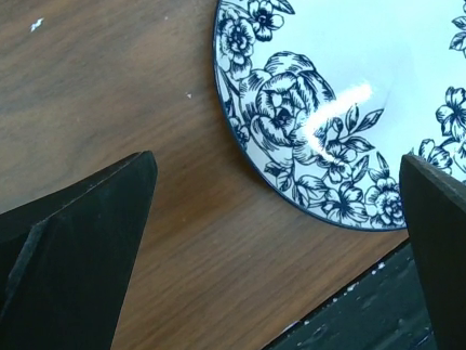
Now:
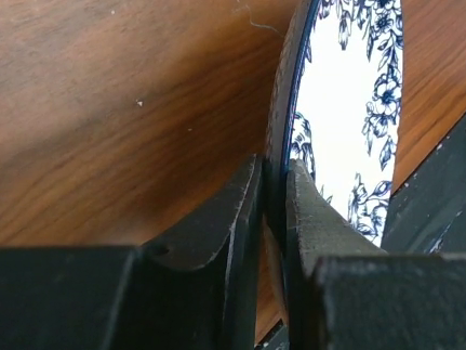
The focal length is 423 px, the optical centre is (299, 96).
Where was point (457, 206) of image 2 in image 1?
out of view
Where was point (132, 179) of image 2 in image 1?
[181, 160]
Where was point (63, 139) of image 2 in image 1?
[125, 124]
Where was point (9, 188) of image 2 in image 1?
[85, 161]
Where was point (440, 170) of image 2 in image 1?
out of view
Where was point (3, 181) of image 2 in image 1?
[82, 155]
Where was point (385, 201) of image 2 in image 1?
hidden
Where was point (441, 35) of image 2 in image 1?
out of view
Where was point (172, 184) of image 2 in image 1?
[217, 167]
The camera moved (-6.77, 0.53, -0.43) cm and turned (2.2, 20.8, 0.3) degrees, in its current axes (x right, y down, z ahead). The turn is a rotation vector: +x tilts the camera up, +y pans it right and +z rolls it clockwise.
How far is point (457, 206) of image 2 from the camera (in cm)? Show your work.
Match in image 1: out of view, so can't triangulate
Depth: about 37.9 cm
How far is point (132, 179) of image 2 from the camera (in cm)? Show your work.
Match in image 1: (181, 160)
Lens distortion: small
With the camera's turn undone = (181, 160) rotated by (-2.2, -20.8, -0.3) degrees = (-14, 192)
Parallax in x = -14 - 132 = -146 px
Pixels from centre = -14 - 299 = -313 px
Depth = (focal length * move right - pixels from centre * move ahead) / parallax = (423 * (-6.77) - (-313) * (-0.43)) / (-146) = (-2863.71 - 134.59) / (-146) = -2998.3 / (-146) = 20.5 cm
